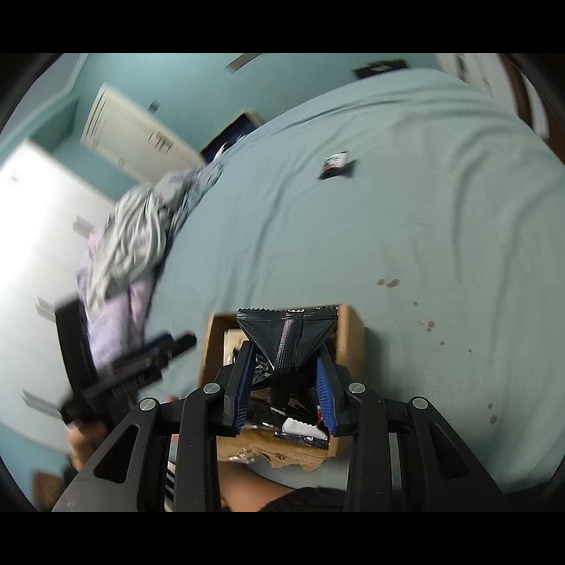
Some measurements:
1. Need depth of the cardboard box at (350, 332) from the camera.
17 centimetres
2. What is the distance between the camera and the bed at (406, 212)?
24 centimetres
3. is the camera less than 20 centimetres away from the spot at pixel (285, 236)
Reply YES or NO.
NO
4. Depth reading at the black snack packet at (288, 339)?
12 centimetres
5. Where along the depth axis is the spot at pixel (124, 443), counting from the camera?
5 centimetres
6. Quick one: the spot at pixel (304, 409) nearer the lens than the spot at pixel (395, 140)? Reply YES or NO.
YES
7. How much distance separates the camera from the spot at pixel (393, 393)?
18 centimetres
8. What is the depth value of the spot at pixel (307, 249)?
32 centimetres
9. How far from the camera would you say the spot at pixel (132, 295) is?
61 centimetres
